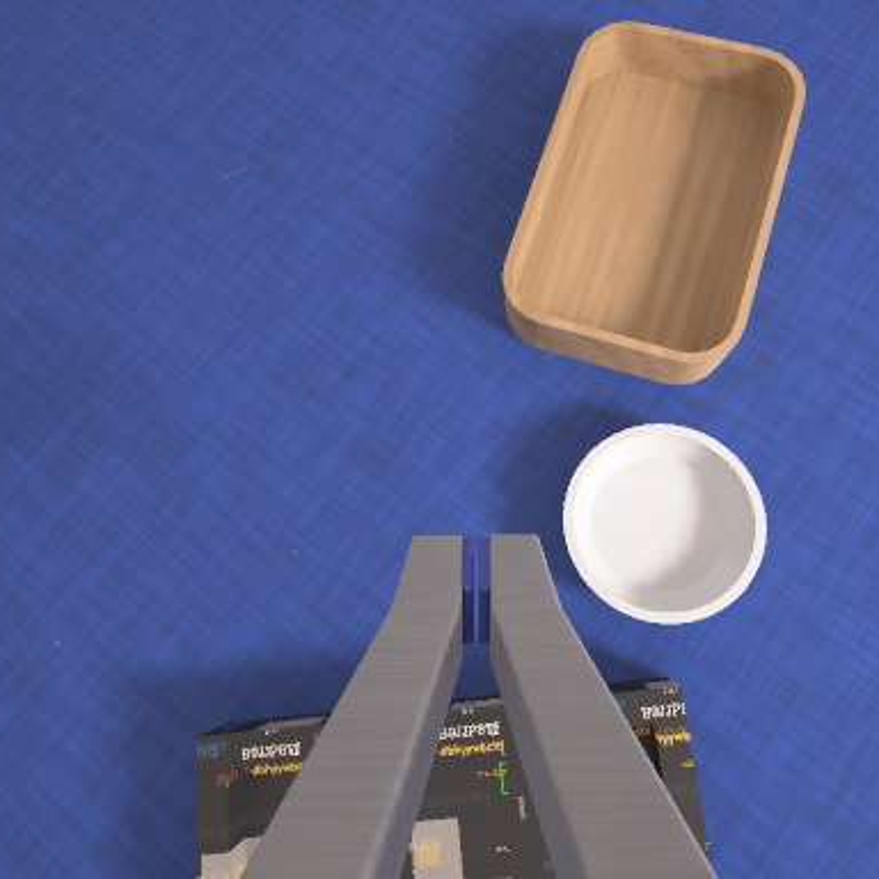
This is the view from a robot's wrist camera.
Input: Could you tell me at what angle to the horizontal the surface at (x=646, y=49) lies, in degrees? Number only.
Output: 90
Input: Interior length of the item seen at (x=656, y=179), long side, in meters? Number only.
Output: 0.105
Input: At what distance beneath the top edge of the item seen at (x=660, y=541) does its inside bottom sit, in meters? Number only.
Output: 0.009
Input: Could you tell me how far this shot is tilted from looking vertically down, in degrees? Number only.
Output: 15
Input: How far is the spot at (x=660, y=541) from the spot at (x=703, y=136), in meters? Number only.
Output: 0.140
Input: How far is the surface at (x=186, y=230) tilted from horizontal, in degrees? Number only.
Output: 0
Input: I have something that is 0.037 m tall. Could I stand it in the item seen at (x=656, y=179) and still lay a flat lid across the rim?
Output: No
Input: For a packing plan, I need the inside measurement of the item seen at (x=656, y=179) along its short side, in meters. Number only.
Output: 0.068
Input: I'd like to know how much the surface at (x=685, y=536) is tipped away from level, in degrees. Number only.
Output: 0
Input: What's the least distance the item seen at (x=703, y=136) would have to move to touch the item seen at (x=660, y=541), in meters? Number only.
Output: 0.017
